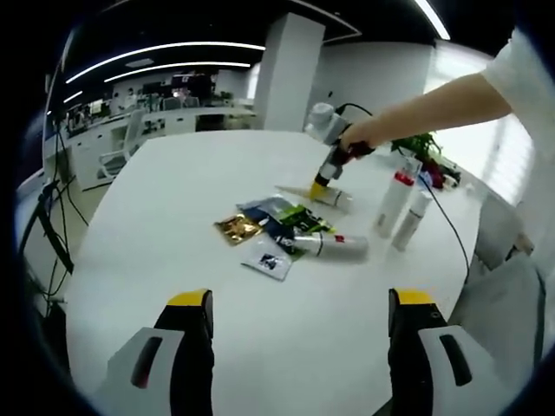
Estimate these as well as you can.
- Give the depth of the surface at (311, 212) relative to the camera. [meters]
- 0.364 meters
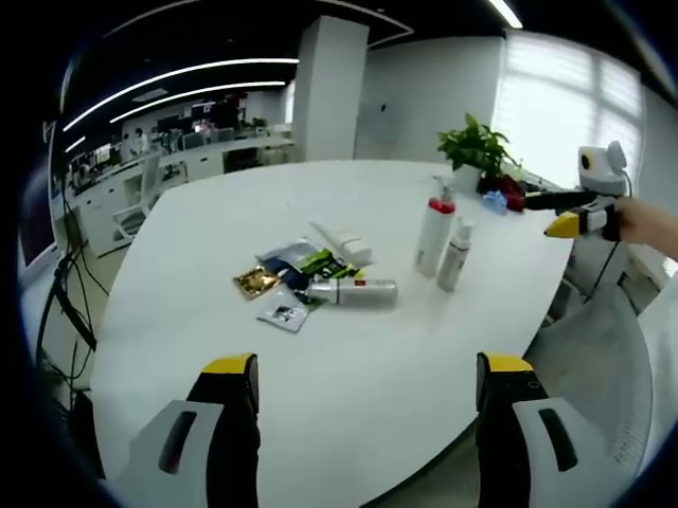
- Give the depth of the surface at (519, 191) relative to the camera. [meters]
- 0.877 meters
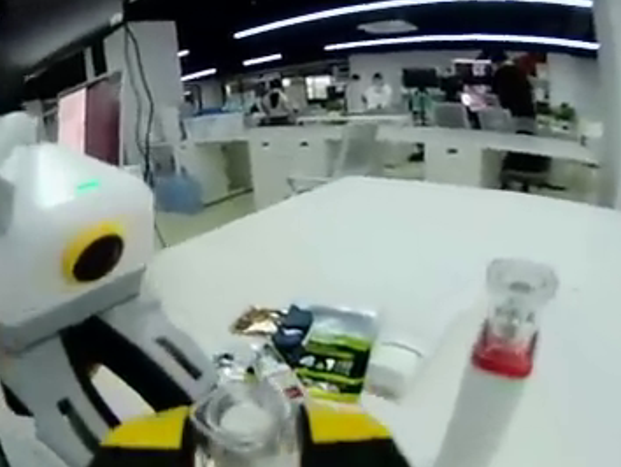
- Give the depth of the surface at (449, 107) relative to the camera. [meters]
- 3.682 meters
